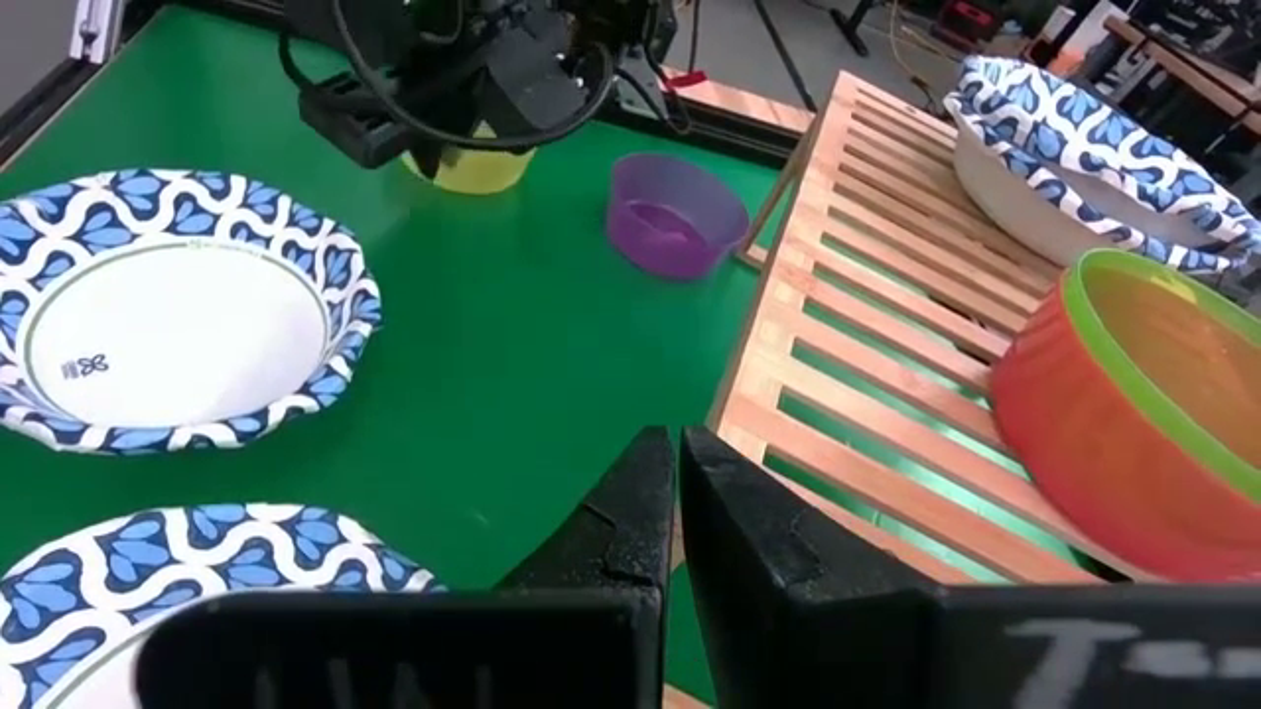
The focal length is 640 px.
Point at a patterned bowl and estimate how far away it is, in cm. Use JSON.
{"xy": [190, 298], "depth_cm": 34.4}
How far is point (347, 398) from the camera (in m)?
0.34
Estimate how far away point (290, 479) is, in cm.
30.5
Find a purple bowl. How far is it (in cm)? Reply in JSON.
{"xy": [676, 213], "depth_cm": 55.8}
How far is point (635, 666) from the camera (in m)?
0.04
